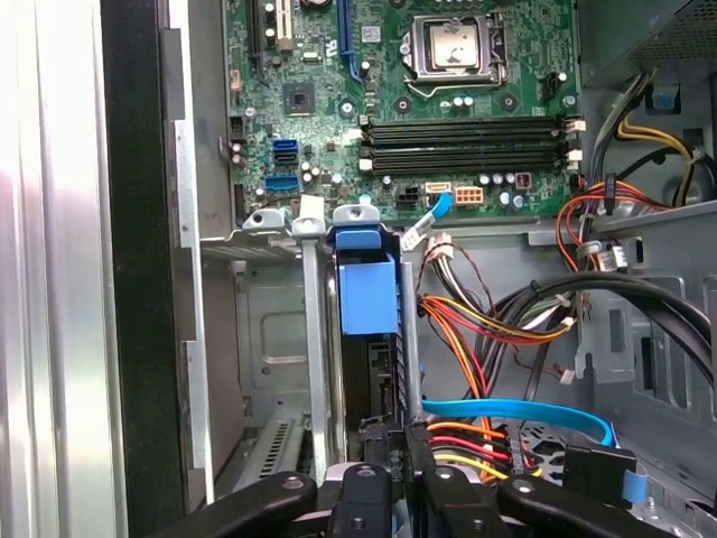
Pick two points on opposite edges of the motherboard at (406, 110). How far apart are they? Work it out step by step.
Real span: about 24.8 cm
Endpoints: (229, 110), (576, 110)
Span in the image = 576 - 229 = 347 px
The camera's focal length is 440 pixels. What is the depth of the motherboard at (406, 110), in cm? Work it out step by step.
Distance from the camera = focal length * real span / span in the image = 440 * 24.8 / 347 = 31.4 cm
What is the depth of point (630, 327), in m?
0.27
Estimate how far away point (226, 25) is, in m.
0.31
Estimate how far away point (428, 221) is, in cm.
26.3
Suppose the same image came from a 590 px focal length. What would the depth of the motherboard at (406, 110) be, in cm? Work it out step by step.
Distance from the camera = focal length * real span / span in the image = 590 * 24.8 / 347 = 42.2 cm
